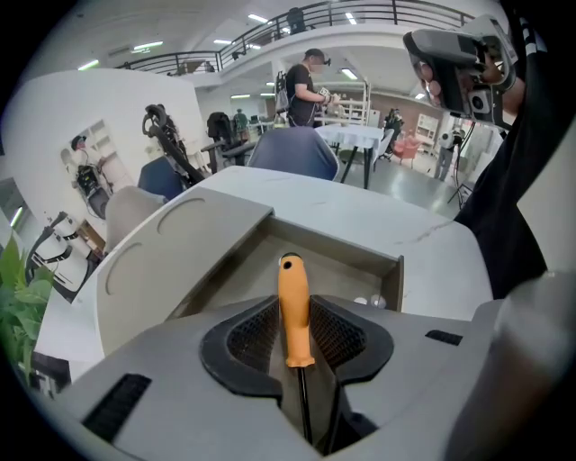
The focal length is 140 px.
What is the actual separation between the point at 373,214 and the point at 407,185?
2488mm

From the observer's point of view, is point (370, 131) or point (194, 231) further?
point (370, 131)

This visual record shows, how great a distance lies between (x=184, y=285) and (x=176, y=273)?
0.81 inches

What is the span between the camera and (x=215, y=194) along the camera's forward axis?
195mm

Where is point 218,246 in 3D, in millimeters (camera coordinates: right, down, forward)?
(-74, 17, 127)

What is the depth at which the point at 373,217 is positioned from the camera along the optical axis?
8.19 inches

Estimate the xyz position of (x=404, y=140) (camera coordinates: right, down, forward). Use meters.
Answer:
(2.581, -2.050, 2.206)

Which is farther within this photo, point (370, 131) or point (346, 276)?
point (370, 131)

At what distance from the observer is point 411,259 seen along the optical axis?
0.479 feet

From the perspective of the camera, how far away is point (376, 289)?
128 mm

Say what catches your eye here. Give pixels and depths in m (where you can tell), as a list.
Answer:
- open grey container [342, 262]: 0.154 m
- screwdriver [294, 310]

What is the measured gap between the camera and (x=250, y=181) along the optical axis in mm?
332

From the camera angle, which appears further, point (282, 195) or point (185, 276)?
point (282, 195)

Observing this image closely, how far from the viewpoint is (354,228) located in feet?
0.642

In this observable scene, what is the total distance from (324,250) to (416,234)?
164 millimetres

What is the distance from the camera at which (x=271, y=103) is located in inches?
171.86

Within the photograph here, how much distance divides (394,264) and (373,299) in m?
0.043

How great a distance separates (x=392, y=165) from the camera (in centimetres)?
239.4
